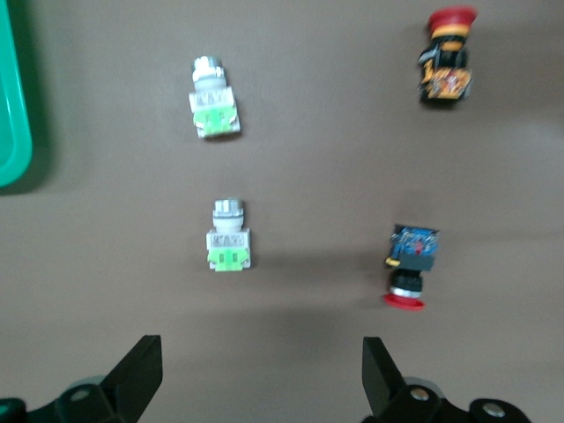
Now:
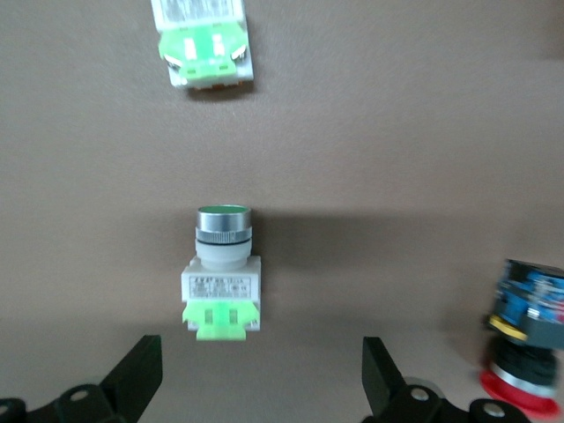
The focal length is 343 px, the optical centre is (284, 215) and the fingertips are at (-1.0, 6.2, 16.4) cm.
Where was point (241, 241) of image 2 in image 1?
[238, 216]
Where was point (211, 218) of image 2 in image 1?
[221, 203]
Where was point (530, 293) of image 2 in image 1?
[401, 239]
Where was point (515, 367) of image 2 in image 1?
[400, 284]
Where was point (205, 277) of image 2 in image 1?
[219, 236]
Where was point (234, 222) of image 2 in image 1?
[233, 206]
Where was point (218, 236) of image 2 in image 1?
[225, 214]
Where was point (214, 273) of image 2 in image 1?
[224, 233]
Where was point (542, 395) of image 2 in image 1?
[415, 297]
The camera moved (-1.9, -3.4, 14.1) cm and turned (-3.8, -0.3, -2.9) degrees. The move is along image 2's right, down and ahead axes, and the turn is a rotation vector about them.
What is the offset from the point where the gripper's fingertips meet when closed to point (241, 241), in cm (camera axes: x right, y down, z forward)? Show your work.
Match in image 1: (238, 216)
Lens distortion: small
Without the rotation = (238, 216) rotated by (3.8, 0.3, 2.9) degrees = (240, 191)
Disparity in y = 191 - 241 = -50 px
Pixels from centre = 191 - 215 = -24 px
Depth = (focal length × move down - pixels from centre × move ahead) / disparity = (343 × (-3.4) - (-24) × 14.1) / (-50) = (-1166.2 - (-338.4)) / (-50) = -827.8 / (-50) = 16.6 cm
Right of the camera = (x - centre x) × depth / focal length = (241 - 284) × 16.6 / 343 = -2.1 cm
Down from the camera = (y - centre y) × depth / focal length = (241 - 215) × 16.6 / 343 = 1.3 cm
From the fingertips = (right, down, depth) - fingertips = (-2.1, 1.3, 16.6) - (-1.0, 6.2, 16.4) = (-1.1, -4.9, 0.2) cm
Would closing now pinch that exact spot? no
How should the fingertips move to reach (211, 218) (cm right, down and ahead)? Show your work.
Match in image 1: (221, 203)
Lens distortion: small
Without the rotation = (221, 203) rotated by (3.8, 0.3, 2.9) degrees = (224, 177)
Disparity in y = 177 - 218 = -41 px
Pixels from centre = 177 - 215 = -38 px
Depth = (focal length × move down - pixels from centre × move ahead) / disparity = (343 × (-3.4) - (-38) × 14.1) / (-41) = (-1166.2 - (-535.8)) / (-41) = -630.4 / (-41) = 15.4 cm
Right of the camera = (x - centre x) × depth / focal length = (211 - 284) × 15.4 / 343 = -3.3 cm
Down from the camera = (y - centre y) × depth / focal length = (218 - 215) × 15.4 / 343 = 0.1 cm
From the fingertips = (right, down, depth) - fingertips = (-3.3, 0.1, 15.4) - (-1.0, 6.2, 16.4) = (-2.3, -6.1, -1.0) cm
Would closing now pinch that exact spot? no
